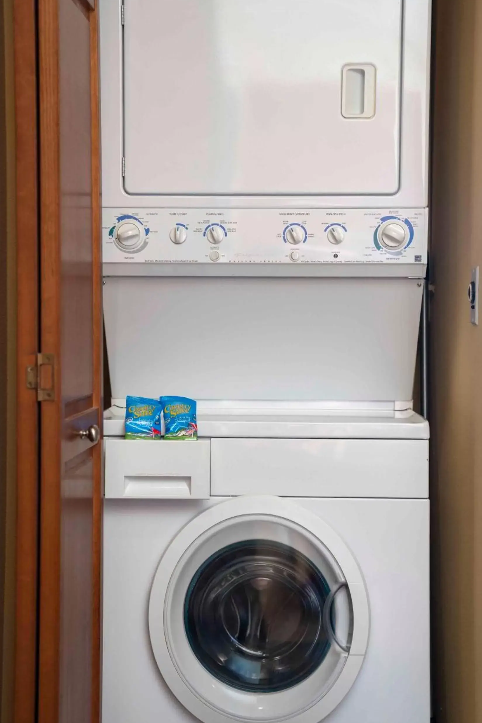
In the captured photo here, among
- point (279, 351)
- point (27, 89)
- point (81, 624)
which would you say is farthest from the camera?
point (279, 351)

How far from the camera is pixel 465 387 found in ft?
5.97

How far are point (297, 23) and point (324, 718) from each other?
1.56 metres

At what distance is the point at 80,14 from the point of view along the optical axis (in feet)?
5.06

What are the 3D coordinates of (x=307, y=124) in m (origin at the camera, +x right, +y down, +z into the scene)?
(0.16, -0.55, 1.78)

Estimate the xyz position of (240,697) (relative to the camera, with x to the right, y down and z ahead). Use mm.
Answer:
(-1, 740, 1729)

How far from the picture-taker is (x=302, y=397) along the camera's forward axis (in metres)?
1.92

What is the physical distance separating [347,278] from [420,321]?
0.54 m

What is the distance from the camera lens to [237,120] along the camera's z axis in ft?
5.85

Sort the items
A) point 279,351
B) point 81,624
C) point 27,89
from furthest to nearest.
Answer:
1. point 279,351
2. point 81,624
3. point 27,89

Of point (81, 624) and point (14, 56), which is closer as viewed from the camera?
point (14, 56)

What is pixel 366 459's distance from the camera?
5.65 ft

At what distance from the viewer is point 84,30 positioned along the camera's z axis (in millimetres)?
1576

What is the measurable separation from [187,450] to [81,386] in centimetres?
31

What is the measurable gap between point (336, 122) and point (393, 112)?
0.13 m

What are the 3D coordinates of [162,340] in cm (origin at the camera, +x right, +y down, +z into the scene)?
(-19, -5, 190)

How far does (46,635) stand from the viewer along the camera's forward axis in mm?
1320

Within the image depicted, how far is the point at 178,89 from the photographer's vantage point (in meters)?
1.78

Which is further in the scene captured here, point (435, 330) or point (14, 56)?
point (435, 330)

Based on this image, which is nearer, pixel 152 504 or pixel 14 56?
pixel 14 56

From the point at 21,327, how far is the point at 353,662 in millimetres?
1016

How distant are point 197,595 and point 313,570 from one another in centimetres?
27

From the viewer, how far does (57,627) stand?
134 centimetres
